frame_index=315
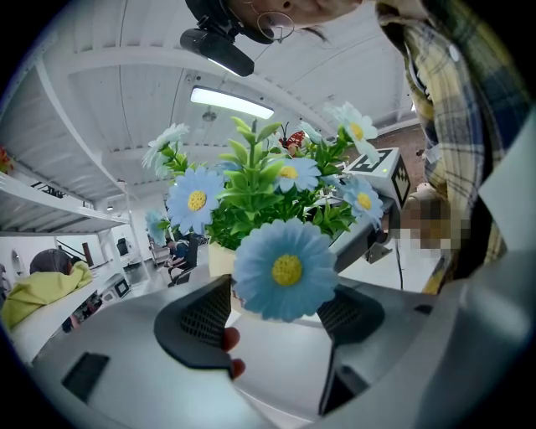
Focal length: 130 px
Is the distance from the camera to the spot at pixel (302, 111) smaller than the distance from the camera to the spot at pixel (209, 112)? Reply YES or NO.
NO

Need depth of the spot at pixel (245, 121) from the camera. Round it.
9 ft

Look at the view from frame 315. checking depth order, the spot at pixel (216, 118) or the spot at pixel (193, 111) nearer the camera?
the spot at pixel (193, 111)

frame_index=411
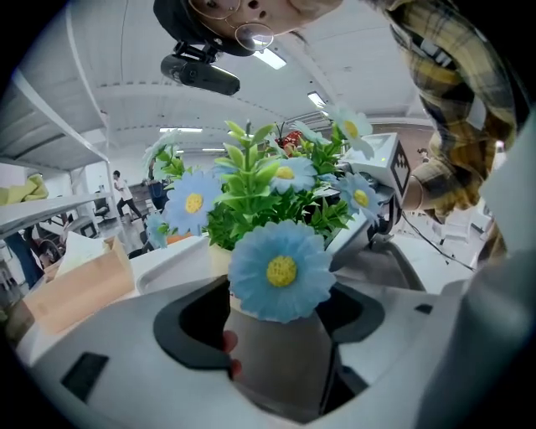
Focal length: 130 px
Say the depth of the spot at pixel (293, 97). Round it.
8 ft

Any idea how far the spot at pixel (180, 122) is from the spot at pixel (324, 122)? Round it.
15 ft

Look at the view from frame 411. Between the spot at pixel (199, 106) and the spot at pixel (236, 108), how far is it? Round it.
3 ft

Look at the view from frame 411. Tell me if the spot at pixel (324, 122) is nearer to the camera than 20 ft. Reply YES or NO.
YES

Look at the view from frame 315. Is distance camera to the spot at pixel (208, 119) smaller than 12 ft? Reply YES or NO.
YES

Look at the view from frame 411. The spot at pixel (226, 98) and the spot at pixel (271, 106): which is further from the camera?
the spot at pixel (271, 106)

